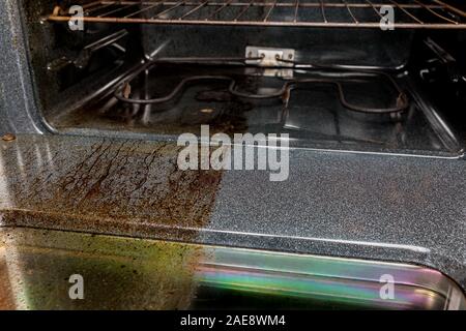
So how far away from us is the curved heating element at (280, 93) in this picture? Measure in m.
1.012m.
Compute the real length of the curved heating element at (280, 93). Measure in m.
0.460m.
